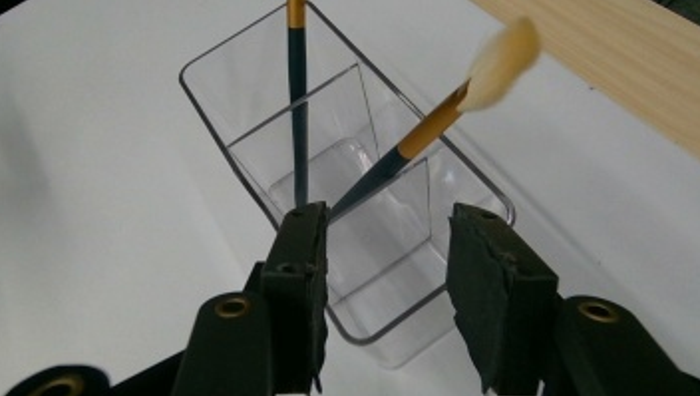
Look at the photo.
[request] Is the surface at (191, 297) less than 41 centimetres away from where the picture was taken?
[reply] Yes.
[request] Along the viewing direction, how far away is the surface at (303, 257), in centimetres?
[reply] 7.9 centimetres.
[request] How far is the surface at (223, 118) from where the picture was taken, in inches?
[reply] 7.5 inches.
